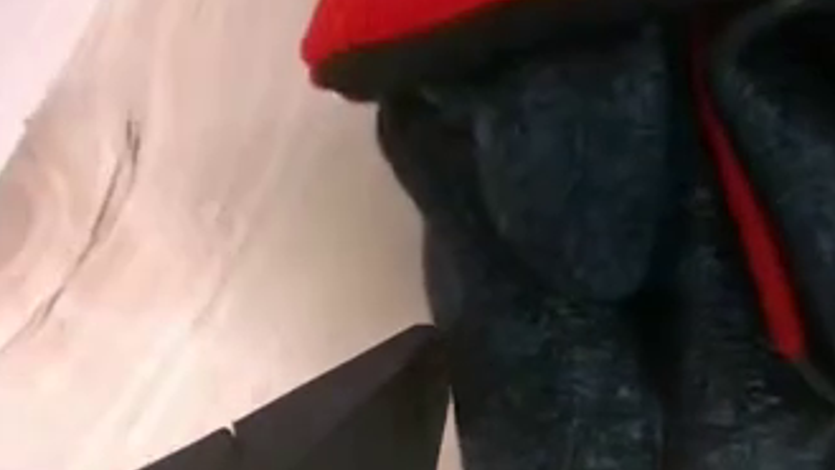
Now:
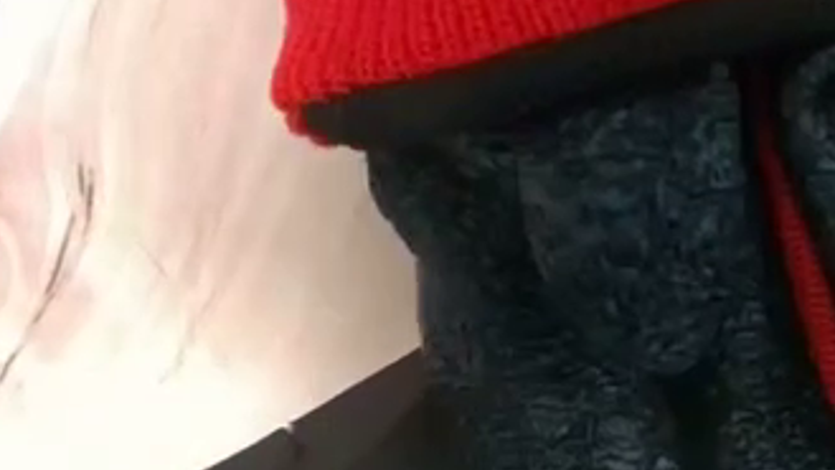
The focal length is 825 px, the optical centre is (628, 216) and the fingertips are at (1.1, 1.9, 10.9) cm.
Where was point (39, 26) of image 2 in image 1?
out of view
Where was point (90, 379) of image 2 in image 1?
[128, 318]
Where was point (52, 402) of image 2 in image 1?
[92, 337]
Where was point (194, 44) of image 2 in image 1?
[238, 11]
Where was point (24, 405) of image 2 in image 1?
[65, 340]
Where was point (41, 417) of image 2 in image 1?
[81, 352]
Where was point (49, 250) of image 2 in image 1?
[96, 196]
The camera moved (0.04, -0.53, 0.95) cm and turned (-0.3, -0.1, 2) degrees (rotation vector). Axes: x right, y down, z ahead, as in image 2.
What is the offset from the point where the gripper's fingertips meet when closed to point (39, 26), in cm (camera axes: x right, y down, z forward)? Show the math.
Match in image 1: out of view, so can't triangulate
Depth by eye ~ 10.5 cm
Right of the camera = (x - centre x) * depth / focal length = (39 - 628) * 10.5 / 825 = -7.5 cm
Down from the camera = (y - centre y) * depth / focal length = (26 - 216) * 10.5 / 825 = -2.4 cm
Offset = (right, down, depth) - fingertips = (-7.5, -2.4, 10.5) - (1.1, 1.9, 10.9) = (-8.6, -4.3, -0.4) cm
Between the fingers? no
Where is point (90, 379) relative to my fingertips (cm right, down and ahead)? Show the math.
Match in image 1: (128, 318)
Lens distortion: small
Without the rotation = (128, 318) rotated by (0.3, 0.1, -2) degrees = (134, 331)
Parallax in y = 331 - 379 = -48 px
Pixels from centre = 331 - 216 = 115 px
Depth = (focal length * move down - pixels from centre * move ahead) / parallax = (825 * (-0.53) - 115 * 0.95) / (-48) = (-437.25 - 109.25) / (-48) = -546.5 / (-48) = 11.4 cm
Right of the camera = (x - centre x) * depth / focal length = (90 - 628) * 11.4 / 825 = -7.4 cm
Down from the camera = (y - centre y) * depth / focal length = (379 - 216) * 11.4 / 825 = 2.3 cm
Offset = (right, down, depth) - fingertips = (-7.4, 2.3, 11.4) - (1.1, 1.9, 10.9) = (-8.5, 0.4, 0.5) cm
Between the fingers? no
